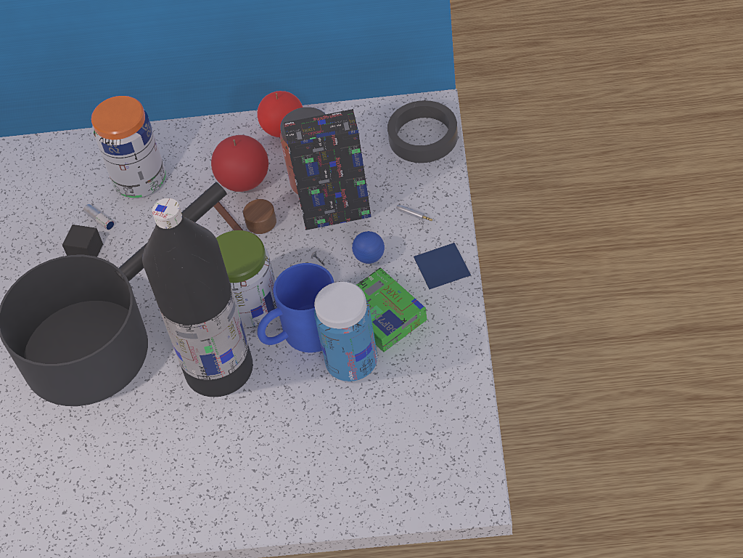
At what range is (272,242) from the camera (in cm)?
183.9

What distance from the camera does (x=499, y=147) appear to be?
297.7cm

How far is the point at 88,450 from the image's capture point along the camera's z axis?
166.7cm

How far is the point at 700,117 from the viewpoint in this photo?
2974mm

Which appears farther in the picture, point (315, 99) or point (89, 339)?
point (315, 99)

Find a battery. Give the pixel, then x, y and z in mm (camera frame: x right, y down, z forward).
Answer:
(99, 216), at (-376, -86, 1879)

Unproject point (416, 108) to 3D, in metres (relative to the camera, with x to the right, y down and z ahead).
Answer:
(0.064, -0.242, 1.936)

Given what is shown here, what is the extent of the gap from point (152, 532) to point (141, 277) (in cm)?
38.3

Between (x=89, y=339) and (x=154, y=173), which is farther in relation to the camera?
(x=154, y=173)

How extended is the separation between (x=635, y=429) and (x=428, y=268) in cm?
89.4

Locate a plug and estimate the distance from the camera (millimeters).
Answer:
(412, 212), 1836 millimeters

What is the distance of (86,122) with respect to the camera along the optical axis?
2402 mm

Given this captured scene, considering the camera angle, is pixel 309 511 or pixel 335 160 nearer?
pixel 309 511

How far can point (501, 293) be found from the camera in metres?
2.737

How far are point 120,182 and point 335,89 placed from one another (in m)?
0.597

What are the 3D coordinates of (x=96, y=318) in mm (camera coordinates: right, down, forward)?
(-361, 52, 1784)

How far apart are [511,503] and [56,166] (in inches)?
40.51

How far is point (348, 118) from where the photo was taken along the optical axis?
1.728 meters

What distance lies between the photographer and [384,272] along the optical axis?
69.01 inches
